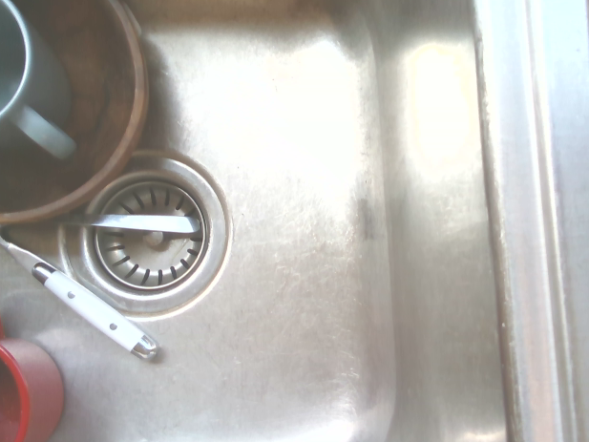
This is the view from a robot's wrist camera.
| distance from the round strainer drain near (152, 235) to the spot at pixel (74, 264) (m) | 0.056 |
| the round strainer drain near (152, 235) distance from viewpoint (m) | 0.406 |
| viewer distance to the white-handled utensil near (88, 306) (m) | 0.390 |
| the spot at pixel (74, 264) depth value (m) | 0.402 |
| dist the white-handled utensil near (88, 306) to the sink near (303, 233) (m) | 0.152 |
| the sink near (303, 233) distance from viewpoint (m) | 0.403 |
